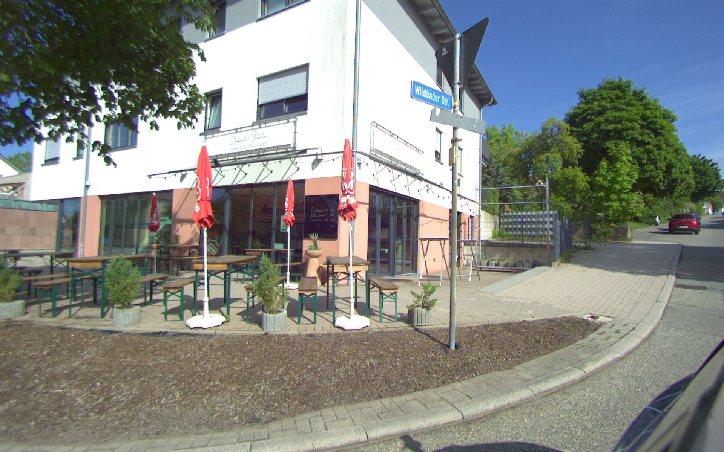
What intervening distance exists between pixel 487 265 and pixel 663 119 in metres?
20.2

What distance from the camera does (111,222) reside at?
14.3 m

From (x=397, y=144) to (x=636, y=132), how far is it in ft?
74.7

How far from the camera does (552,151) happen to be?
2478 centimetres

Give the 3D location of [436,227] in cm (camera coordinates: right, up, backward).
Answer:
(300, -22, -1417)

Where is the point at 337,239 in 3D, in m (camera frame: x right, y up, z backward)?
(-0.45, -0.40, -8.67)

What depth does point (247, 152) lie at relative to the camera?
10.4 meters

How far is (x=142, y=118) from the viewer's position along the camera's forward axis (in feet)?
24.1

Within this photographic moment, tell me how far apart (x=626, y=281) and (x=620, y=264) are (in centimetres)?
350

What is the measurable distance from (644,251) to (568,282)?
8108 mm

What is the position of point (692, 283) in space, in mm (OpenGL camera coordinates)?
(7131, -1274, -7964)

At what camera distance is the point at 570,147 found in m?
24.7

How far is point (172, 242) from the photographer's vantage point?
37.3ft

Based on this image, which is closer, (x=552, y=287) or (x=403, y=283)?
(x=552, y=287)

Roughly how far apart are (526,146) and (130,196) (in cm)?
2491

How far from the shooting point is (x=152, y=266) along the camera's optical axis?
1186 centimetres

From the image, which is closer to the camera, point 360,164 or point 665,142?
point 360,164

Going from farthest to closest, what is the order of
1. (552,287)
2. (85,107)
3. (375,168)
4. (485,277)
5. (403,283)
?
(485,277)
(375,168)
(403,283)
(552,287)
(85,107)

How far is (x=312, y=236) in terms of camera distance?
8.68m

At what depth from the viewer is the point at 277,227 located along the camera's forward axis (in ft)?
32.7

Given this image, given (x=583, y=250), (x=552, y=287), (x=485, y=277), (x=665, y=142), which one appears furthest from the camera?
(x=665, y=142)

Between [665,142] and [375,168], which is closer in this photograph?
[375,168]

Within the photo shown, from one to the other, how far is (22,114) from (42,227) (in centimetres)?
2862
